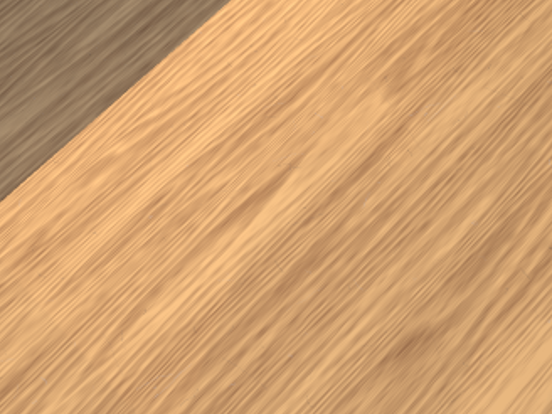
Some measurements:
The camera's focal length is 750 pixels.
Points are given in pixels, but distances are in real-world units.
Compute the norm of the vector from the spot at 460,318 to the spot at 192,29. Answer: 1219mm
camera to the spot at 234,342 distance pls Answer: 423mm
Work out how far the spot at 500,118 is from the camera's viewpoint. Answer: 467mm
Checking: how far is the spot at 460,318 from my camera right now? Answer: 414mm
What's the depth of the spot at 222,157 in this frame? Answer: 479mm
What's the depth to the spot at 61,0? Answer: 1612mm
